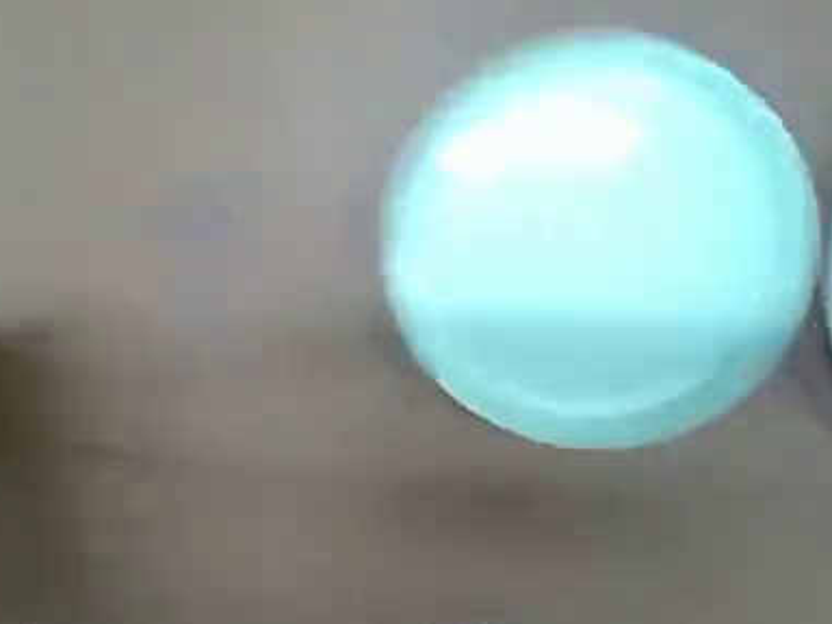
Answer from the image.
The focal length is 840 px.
Query: To move the mint green plate at (603,232) farther from the frame's centre, would a right or left pan of the camera help?
Result: Left.
Query: Where would you grab the mint green plate at (603,232), its left or right side, to pull it out toward the nearest side edge of the image?
Result: Right.
